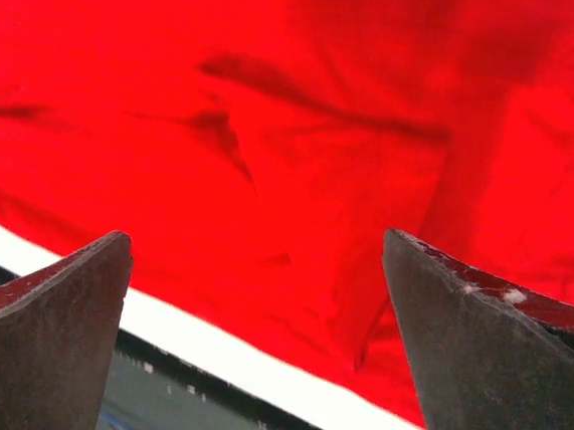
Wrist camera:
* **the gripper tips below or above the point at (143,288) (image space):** above
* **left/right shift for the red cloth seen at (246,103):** 0.6 centimetres to the left
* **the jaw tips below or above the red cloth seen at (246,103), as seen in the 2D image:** below
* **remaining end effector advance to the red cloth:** 10.5 centimetres
